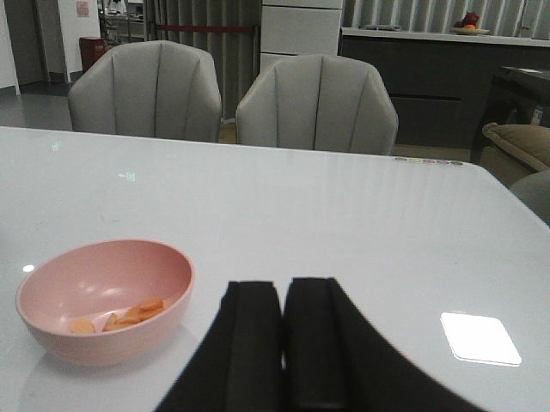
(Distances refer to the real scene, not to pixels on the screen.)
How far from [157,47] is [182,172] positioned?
32.05 inches

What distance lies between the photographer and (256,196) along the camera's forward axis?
2.192 feet

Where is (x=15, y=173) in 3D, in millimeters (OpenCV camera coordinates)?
(-423, -36, 701)

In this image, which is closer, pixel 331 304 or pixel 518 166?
pixel 331 304

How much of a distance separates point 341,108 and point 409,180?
1.851 ft

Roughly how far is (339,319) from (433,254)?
0.480 m

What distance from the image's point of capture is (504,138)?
147.0 cm

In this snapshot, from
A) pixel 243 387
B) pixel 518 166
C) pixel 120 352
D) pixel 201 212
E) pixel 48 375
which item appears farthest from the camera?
pixel 518 166

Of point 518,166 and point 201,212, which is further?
point 518,166

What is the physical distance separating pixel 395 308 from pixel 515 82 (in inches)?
70.43

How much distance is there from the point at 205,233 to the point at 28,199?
0.275 m

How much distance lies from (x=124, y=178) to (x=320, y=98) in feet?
2.537

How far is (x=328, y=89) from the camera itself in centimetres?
130.1

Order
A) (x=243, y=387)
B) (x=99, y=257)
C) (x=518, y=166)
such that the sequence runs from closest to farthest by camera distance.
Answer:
(x=243, y=387)
(x=99, y=257)
(x=518, y=166)

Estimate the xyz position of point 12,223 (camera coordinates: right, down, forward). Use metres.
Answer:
(-0.330, 0.035, 0.541)

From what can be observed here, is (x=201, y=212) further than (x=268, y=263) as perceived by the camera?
Yes

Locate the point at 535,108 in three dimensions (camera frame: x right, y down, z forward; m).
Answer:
(1.004, -0.333, 1.627)

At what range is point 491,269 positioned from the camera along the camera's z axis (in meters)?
0.506

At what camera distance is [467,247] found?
551 millimetres

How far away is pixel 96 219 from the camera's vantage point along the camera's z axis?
56.7cm

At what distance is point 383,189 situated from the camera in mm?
725

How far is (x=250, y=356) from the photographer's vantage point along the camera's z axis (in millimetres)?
80

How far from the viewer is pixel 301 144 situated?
1.332 m
